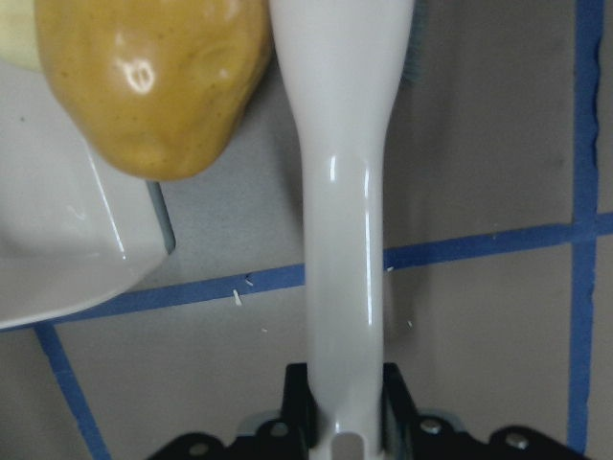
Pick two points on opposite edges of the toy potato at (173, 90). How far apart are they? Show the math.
Real span ≈ 5.9 cm
Endpoints: (52, 90), (254, 90)
Span in pixels = 254 − 52 = 202 px
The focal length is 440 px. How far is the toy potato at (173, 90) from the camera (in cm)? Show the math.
Depth = focal length × real span ÷ span in pixels = 440 × 5.9 ÷ 202 = 12.9 cm
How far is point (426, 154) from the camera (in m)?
0.170
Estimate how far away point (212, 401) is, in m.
0.213
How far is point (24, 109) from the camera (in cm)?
16.4
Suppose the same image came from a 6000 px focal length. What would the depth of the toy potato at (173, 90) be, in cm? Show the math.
Depth = focal length × real span ÷ span in pixels = 6000 × 5.9 ÷ 202 = 175.2 cm
